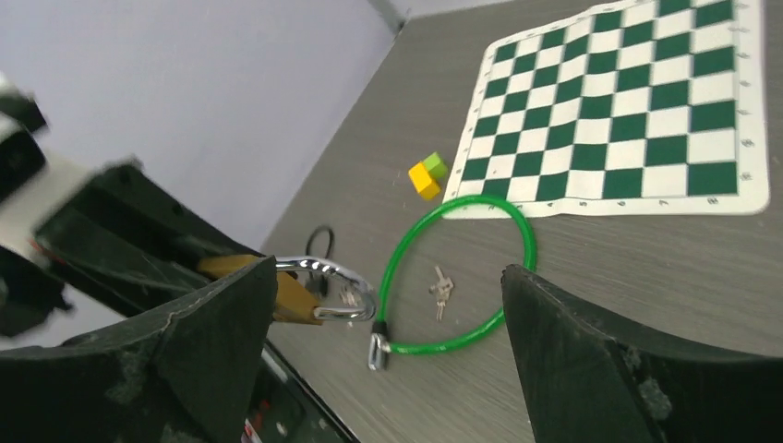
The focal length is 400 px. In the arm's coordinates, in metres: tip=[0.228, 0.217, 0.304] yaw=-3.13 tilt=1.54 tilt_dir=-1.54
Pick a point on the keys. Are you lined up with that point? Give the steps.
Keys: pixel (440, 291)
Spot straight below the gripper: (604, 410)
Error right in the image ≈ -0.142 m
Error up in the image ≈ 0.152 m
Image right, in the arm's axes = (cos(yaw), sin(yaw)) = (cos(-3.13), sin(-3.13)) = (-1.000, -0.012)
Image up, in the arm's axes = (-sin(yaw), cos(yaw)) = (0.012, -1.000)
Move = error right * image right + error up * image up = -0.142 * (-1.000, -0.012) + 0.152 * (0.012, -1.000) = (0.144, -0.150) m
New position = tip + move = (0.228, 0.217) + (0.144, -0.150) = (0.372, 0.067) m
Length of the move = sqrt(0.144^2 + (-0.150)^2) = 0.208 m
Lined up (within 0.02 m)? 0.208 >= 0.02, so no
